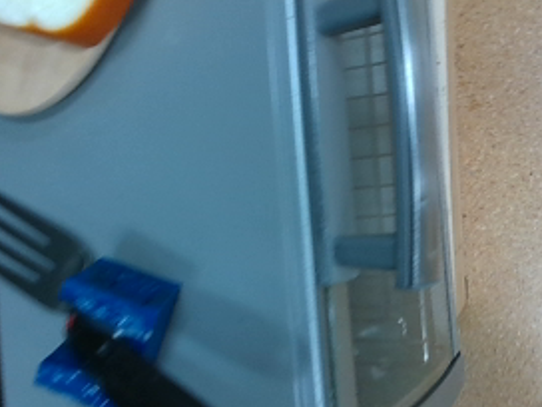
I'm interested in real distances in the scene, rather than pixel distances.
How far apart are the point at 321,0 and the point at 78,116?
0.13 metres

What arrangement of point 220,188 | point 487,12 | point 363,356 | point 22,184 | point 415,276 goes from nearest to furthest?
point 415,276 → point 220,188 → point 22,184 → point 363,356 → point 487,12

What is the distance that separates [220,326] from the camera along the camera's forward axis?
281 millimetres

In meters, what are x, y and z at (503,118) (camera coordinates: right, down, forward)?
(0.176, -0.064, 0.460)

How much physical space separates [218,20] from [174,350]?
0.504 ft

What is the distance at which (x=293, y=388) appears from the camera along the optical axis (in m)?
0.27

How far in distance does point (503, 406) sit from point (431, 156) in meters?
0.31

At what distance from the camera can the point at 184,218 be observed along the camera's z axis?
28.5 centimetres

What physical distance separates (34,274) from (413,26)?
0.734 ft

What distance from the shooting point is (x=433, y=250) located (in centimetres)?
24.2

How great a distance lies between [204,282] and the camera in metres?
0.28

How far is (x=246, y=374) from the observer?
278 mm

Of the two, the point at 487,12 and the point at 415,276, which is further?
the point at 487,12

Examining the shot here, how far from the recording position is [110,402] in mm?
243

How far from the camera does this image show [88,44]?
10.89 inches

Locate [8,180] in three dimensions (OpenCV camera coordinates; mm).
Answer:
(-138, -12, 327)

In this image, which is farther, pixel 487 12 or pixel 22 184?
pixel 487 12

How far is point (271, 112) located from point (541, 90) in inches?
10.81

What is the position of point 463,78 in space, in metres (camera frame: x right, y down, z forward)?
(0.149, -0.097, 0.471)

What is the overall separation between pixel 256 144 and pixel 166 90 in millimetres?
52

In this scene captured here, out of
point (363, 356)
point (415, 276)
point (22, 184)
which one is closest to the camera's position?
point (415, 276)

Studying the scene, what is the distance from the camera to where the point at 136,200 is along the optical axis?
29.5 cm

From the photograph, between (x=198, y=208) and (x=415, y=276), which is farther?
(x=198, y=208)
